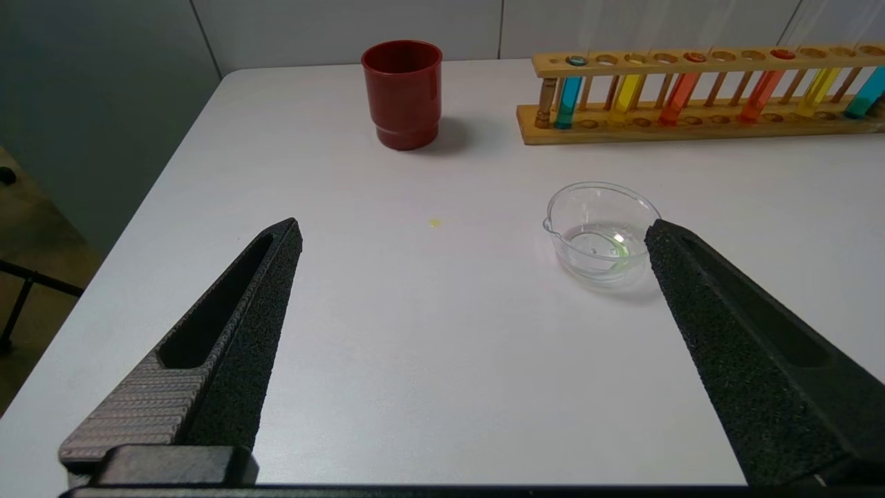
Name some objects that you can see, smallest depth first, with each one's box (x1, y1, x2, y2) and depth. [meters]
1. clear glass bowl: [543, 182, 660, 287]; 0.395 m
2. red cup: [362, 40, 442, 150]; 0.423 m
3. colored test tube: [555, 77, 582, 129]; 0.450 m
4. colored test tube: [658, 0, 736, 126]; 0.463 m
5. colored test tube: [796, 0, 885, 118]; 0.466 m
6. colored test tube: [608, 0, 670, 124]; 0.477 m
7. wooden test tube rack: [516, 44, 885, 145]; 0.496 m
8. colored test tube: [739, 0, 827, 123]; 0.637 m

